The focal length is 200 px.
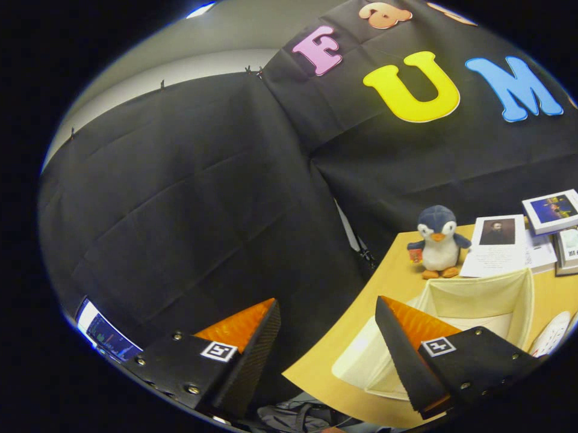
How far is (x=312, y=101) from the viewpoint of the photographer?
2.699 ft

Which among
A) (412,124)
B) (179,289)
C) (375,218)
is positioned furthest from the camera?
(375,218)

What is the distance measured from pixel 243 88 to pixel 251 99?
4.53 inches

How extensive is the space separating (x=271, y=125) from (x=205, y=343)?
1.018 meters

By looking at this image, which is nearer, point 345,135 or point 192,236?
point 192,236

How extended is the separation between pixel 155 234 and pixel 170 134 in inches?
19.06

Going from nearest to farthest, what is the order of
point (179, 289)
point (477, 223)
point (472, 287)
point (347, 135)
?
1. point (472, 287)
2. point (477, 223)
3. point (179, 289)
4. point (347, 135)

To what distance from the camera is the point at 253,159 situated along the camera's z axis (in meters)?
0.867

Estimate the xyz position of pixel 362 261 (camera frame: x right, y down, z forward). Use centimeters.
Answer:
(42.1, 30.6, 106.8)

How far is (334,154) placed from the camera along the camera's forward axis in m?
0.930

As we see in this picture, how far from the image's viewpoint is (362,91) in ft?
2.035

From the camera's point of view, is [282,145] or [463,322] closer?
[463,322]

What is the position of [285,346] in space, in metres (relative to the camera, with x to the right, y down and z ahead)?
(-0.054, 0.714, 0.764)

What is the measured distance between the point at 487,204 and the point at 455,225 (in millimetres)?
401

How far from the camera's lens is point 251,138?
0.866 meters

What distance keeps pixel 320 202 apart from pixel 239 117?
0.651 m

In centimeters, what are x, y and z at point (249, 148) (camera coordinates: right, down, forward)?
(-19.4, -36.1, 86.0)

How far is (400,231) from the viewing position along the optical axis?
871 millimetres

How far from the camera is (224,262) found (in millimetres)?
777

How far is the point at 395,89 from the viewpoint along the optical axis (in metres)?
0.515

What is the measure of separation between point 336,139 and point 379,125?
237mm

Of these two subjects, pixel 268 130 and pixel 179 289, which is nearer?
pixel 179 289

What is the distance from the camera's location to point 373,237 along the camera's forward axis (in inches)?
41.27
